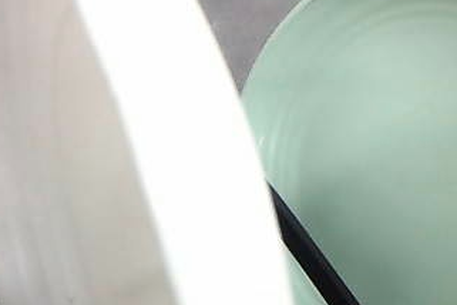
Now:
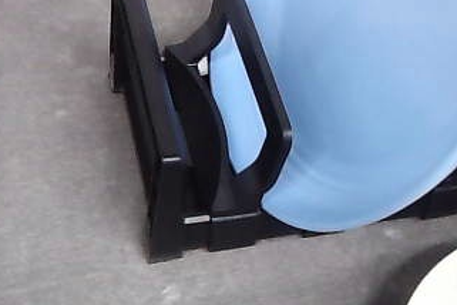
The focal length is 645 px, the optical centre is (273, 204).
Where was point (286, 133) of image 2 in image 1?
out of view
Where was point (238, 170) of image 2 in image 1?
out of view
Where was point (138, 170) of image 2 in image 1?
out of view
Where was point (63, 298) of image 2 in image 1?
out of view
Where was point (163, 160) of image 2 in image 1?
out of view
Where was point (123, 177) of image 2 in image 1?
out of view
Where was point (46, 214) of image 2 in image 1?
out of view
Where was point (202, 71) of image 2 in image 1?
out of view
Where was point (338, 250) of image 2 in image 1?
out of view
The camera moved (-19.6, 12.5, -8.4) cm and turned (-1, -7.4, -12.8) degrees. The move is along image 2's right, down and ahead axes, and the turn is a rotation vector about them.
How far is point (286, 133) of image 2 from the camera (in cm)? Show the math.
Match in image 1: out of view, so can't triangulate
Depth ~ 27.2 cm
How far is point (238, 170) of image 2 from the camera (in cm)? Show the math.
Match in image 1: out of view, so can't triangulate
Depth ~ 31.7 cm
